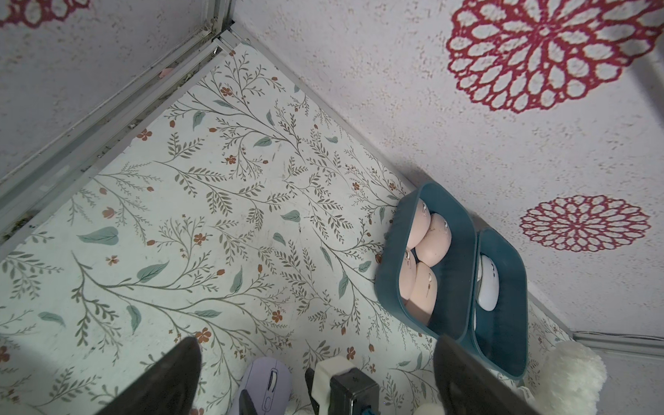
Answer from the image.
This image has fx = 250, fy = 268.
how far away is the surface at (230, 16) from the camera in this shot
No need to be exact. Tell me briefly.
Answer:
Approximately 44 centimetres.
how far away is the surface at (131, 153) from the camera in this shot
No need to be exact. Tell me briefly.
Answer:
Approximately 28 centimetres.
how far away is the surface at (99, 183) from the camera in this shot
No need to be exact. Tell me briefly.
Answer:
Approximately 26 centimetres.
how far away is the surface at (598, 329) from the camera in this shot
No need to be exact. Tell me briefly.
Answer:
Approximately 72 centimetres.
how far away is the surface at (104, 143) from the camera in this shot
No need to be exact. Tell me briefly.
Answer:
Approximately 29 centimetres.
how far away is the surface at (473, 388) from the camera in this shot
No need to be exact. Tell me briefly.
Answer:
Approximately 7 centimetres.
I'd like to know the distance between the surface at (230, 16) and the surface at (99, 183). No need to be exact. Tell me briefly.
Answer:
Estimated: 36 centimetres.
